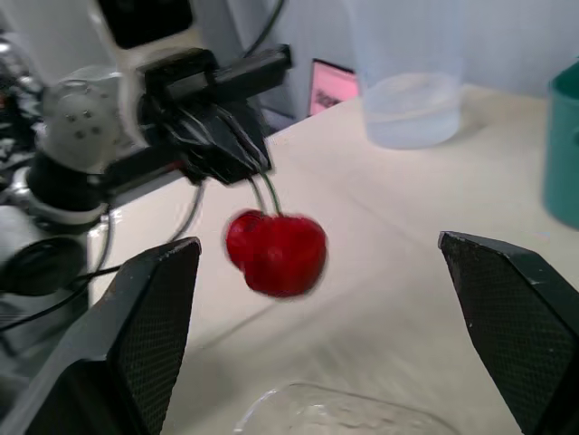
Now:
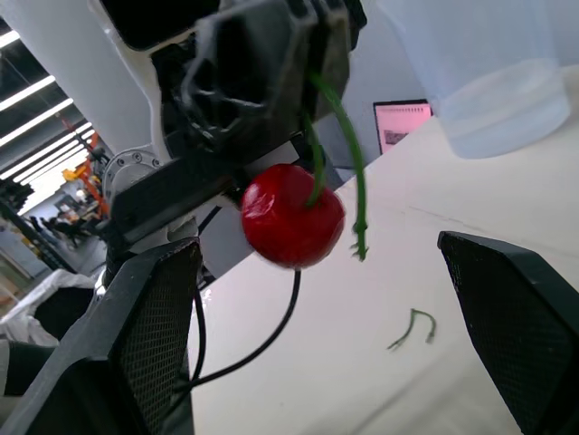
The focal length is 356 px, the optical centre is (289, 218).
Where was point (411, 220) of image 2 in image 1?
[316, 186]
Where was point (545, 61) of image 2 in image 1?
[452, 79]
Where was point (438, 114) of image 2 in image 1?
[363, 96]
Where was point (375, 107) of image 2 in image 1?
[314, 63]
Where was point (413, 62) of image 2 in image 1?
[353, 43]
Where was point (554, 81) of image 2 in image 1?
[454, 97]
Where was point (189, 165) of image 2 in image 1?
moved
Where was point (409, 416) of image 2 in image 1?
[276, 340]
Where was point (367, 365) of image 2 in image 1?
[253, 299]
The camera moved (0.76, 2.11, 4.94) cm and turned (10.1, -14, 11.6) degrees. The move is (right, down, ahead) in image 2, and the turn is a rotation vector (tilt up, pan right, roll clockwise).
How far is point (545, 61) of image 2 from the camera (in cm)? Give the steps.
Same point in image 1: (452, 79)
Lens distortion: small
With the camera's turn undone = (452, 79) rotated by (-10.1, 14, -11.6) degrees = (527, 92)
Disparity in y = 92 - 61 = 31 px
Pixels from centre = 92 - 218 = -126 px
Depth = (focal length · move down - pixels from centre · move ahead) / disparity = (356 · 2.11 - (-126) · 4.94) / 31 = (751.16 - (-622.44)) / 31 = 1373.6 / 31 = 44.3 cm
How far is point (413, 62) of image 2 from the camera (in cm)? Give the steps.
Same point in image 1: (353, 43)
Lens distortion: small
With the camera's turn undone = (353, 43) rotated by (-10.1, 14, -11.6) degrees = (409, 89)
Disparity in y = 89 - 62 = 27 px
Pixels from centre = 89 - 218 = -129 px
Depth = (focal length · move down - pixels from centre · move ahead) / disparity = (356 · 2.11 - (-129) · 4.94) / 27 = (751.16 - (-637.26)) / 27 = 1388.42 / 27 = 51.4 cm
